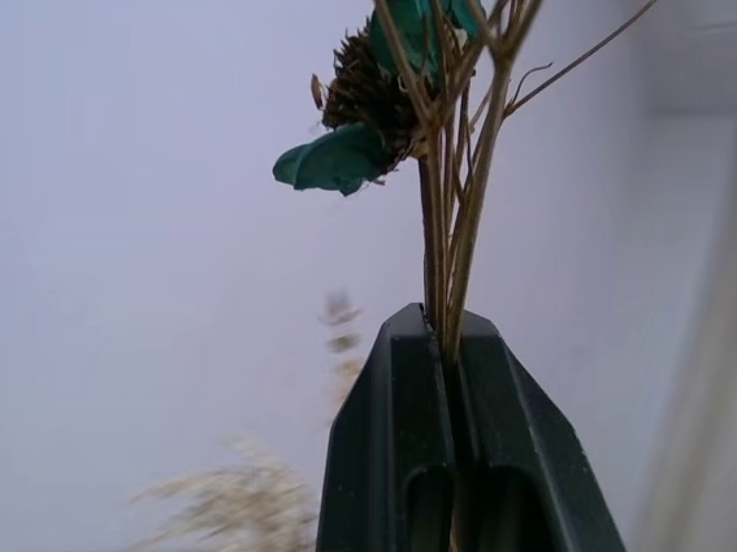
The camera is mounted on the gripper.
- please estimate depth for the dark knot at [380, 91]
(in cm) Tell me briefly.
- Looks like 9.5 centimetres.
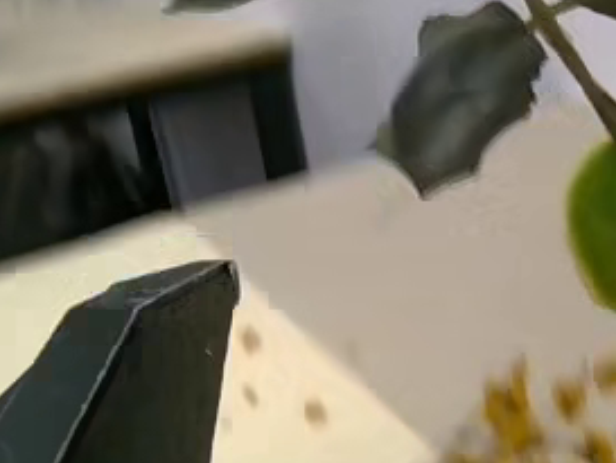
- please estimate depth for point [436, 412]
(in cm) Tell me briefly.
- Looks like 43.6 centimetres.
